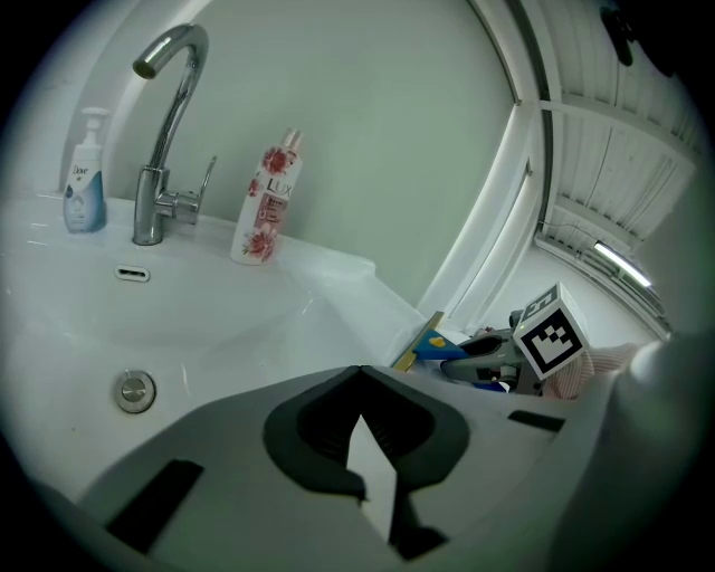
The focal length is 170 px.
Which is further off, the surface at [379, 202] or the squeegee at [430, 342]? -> The surface at [379, 202]
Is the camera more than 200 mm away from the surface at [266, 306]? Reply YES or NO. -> YES
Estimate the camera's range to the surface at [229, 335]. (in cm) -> 22.8 cm
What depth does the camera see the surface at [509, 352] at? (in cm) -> 16.8 cm
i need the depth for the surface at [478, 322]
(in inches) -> 83.5 in
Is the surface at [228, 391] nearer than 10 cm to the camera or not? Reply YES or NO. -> NO
